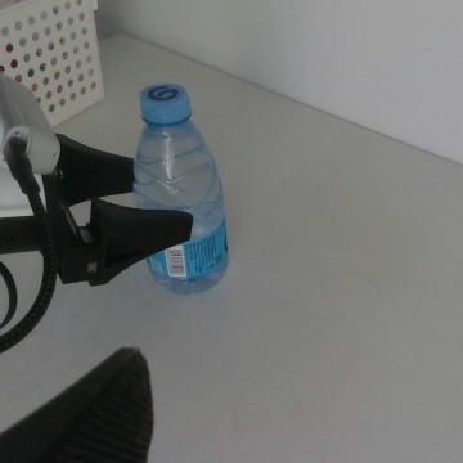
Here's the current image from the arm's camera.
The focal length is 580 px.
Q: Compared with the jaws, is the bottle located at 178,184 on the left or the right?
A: left
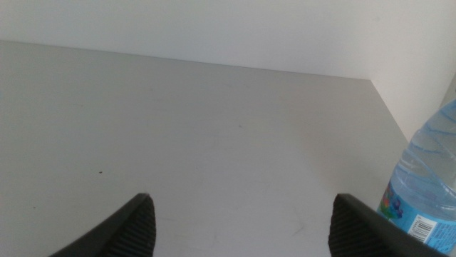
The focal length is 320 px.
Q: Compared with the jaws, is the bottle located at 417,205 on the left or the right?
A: right
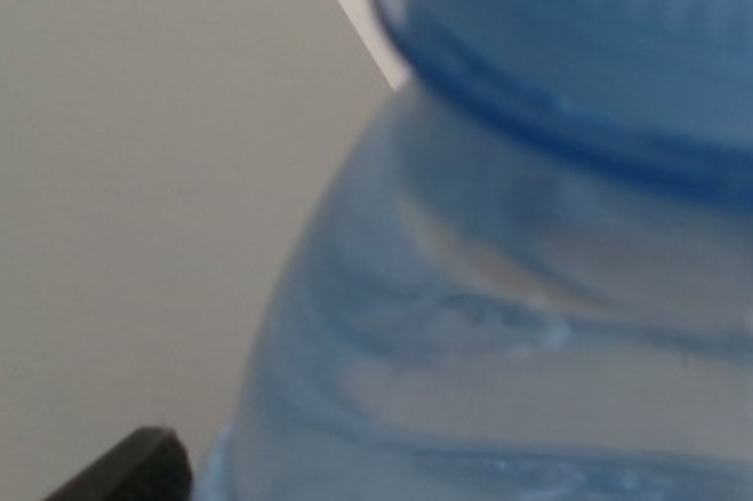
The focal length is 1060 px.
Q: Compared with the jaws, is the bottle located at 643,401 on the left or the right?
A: right
